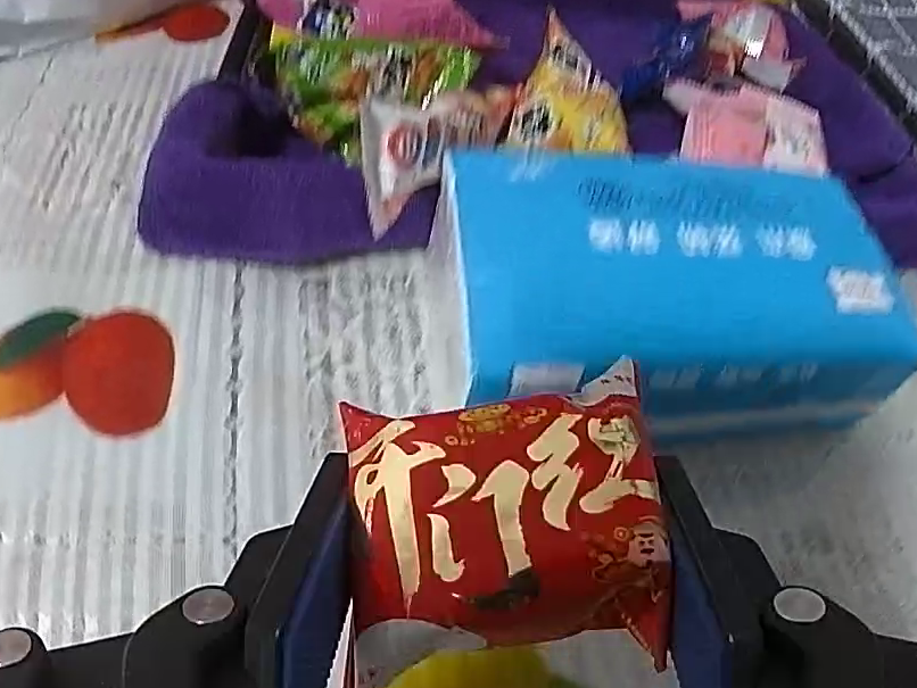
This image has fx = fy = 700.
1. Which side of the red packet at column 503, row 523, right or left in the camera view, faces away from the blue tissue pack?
left
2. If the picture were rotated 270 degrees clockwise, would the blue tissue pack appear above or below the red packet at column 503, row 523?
above
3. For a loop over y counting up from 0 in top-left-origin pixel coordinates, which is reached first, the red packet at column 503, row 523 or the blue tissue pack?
the blue tissue pack
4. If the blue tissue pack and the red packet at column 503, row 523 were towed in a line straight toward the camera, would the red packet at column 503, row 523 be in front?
yes
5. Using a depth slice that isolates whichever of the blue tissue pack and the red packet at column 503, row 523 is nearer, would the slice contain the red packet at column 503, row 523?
yes
